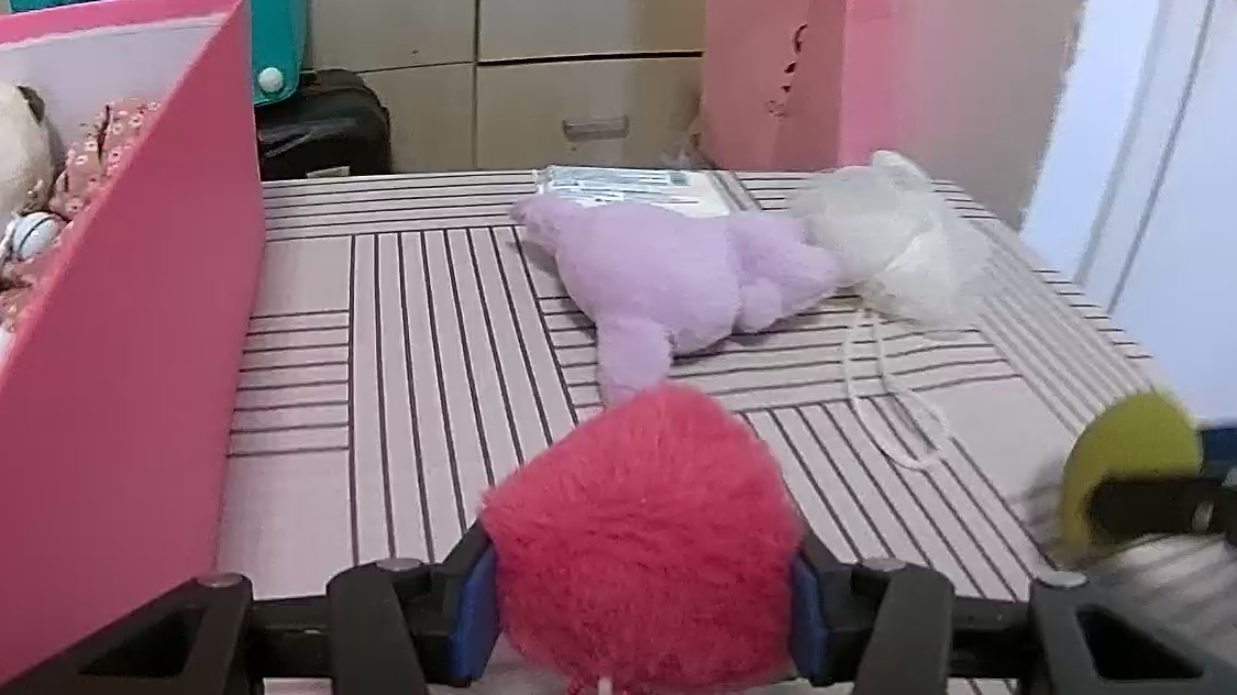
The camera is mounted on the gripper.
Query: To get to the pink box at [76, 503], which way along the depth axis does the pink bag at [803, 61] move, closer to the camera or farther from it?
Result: Closer
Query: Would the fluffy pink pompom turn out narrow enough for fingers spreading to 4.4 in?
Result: Yes
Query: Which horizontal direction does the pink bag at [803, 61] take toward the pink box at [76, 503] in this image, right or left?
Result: Left
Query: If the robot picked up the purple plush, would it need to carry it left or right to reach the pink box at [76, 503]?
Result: Left
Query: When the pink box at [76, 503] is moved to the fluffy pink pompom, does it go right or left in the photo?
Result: Right
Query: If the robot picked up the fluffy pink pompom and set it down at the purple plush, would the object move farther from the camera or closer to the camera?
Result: Farther
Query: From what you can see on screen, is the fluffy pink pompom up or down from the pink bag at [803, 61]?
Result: Down
